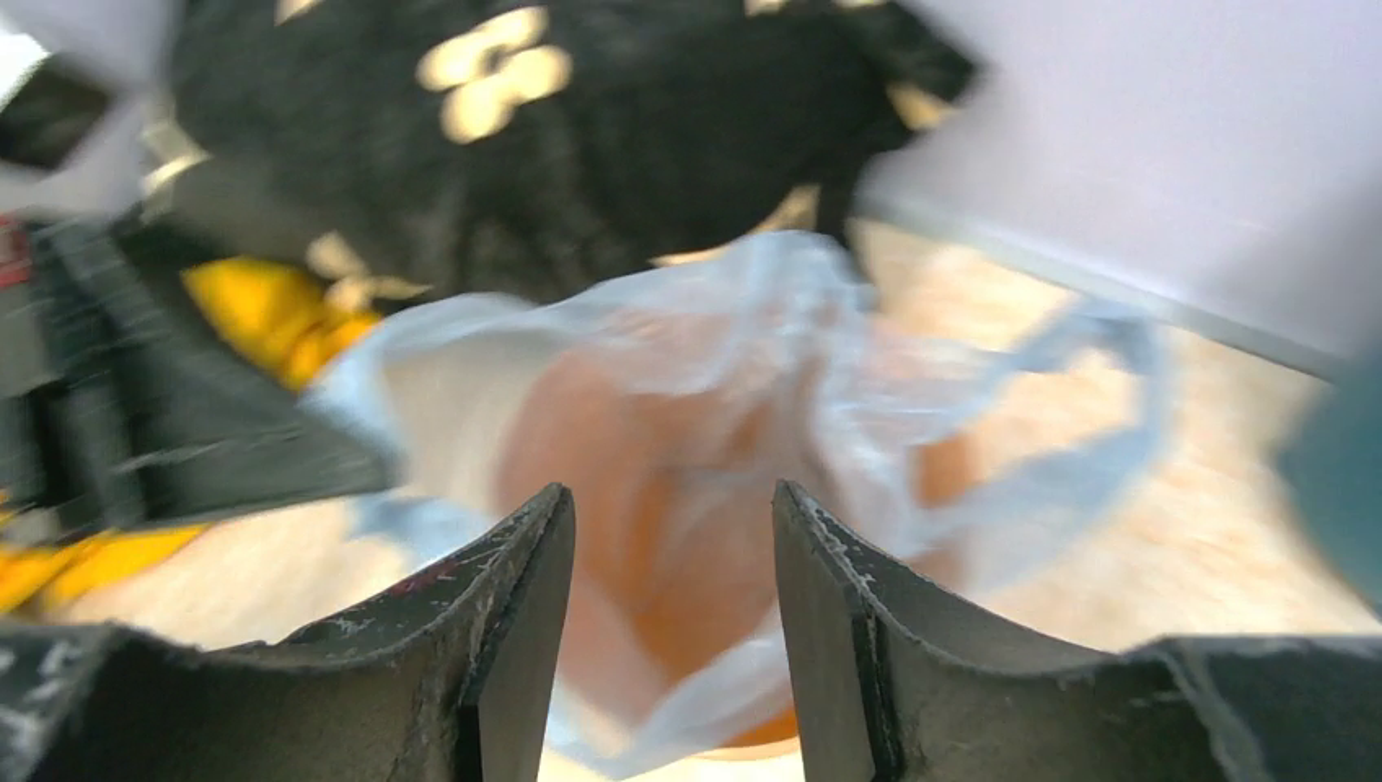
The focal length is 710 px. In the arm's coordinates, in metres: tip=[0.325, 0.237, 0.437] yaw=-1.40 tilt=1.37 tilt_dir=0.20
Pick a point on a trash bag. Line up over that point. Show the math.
Trash bag: pixel (713, 378)
Spot straight below the gripper: (764, 695)
Error right in the image ≈ -0.012 m
Error up in the image ≈ 0.138 m
Image right, in the arm's axes = (cos(yaw), sin(yaw)) = (cos(-1.40), sin(-1.40)) = (0.170, -0.985)
Image up, in the arm's axes = (-sin(yaw), cos(yaw)) = (0.985, 0.170)
Move = error right × image right + error up × image up = -0.012 × (0.170, -0.985) + 0.138 × (0.985, 0.170) = (0.134, 0.035) m
Goal = tip + move = (0.325, 0.237) + (0.134, 0.035) = (0.459, 0.272) m
Distance to move = √(0.134² + 0.035²) = 0.138 m
Lined up before moving (within 0.02 m)? 0.138 ≥ 0.02, so no
